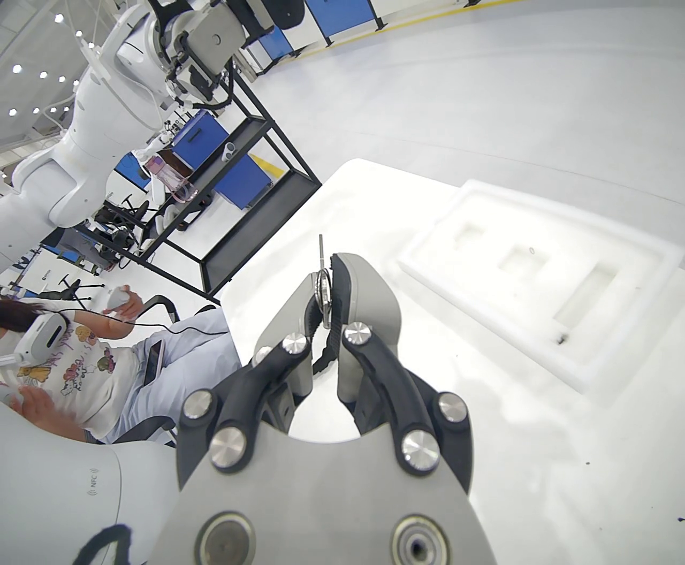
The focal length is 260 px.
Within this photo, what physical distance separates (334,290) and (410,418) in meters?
0.06

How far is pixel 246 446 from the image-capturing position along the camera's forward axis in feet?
0.19

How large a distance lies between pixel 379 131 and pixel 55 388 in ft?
6.70

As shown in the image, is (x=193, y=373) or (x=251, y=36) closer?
(x=251, y=36)

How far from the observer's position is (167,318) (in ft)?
6.77

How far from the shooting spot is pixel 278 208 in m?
1.26

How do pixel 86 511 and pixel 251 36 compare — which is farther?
pixel 86 511

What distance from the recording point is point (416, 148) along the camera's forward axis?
4.904 feet

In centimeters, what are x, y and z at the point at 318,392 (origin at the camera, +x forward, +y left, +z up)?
(45.4, 2.9, -21.4)

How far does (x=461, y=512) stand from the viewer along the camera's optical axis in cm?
4.7

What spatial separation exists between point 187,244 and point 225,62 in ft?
8.94

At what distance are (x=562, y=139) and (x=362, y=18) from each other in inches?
131.94

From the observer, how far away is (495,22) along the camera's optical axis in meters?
1.77

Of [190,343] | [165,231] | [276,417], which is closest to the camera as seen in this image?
[276,417]

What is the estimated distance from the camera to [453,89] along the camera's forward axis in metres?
1.60

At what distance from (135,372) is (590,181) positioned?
175.4 centimetres

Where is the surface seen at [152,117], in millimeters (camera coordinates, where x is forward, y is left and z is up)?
(373, 275, 234)

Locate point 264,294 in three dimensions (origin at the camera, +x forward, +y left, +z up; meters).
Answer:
(0.668, 0.184, -0.058)

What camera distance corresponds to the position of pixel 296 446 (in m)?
0.06

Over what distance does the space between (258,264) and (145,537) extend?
590mm

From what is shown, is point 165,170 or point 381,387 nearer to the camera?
point 381,387

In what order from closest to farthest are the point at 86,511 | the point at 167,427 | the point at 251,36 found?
1. the point at 251,36
2. the point at 86,511
3. the point at 167,427

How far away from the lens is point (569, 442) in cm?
25.8
